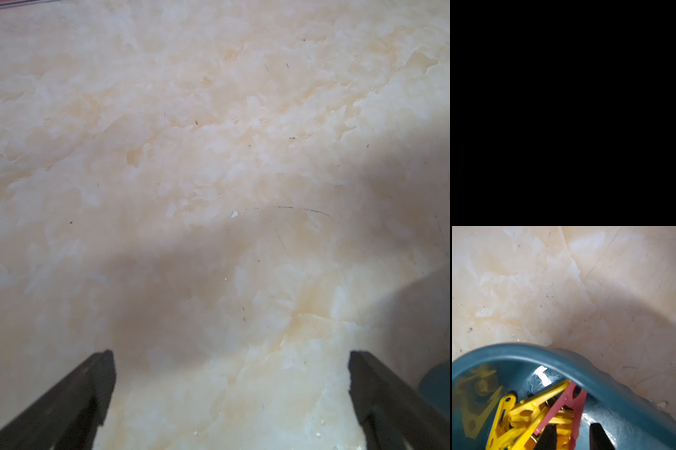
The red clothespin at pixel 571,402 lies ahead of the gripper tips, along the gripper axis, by 0.013 m.
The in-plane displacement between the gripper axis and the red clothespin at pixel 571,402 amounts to 0.000 m right and 0.015 m up.
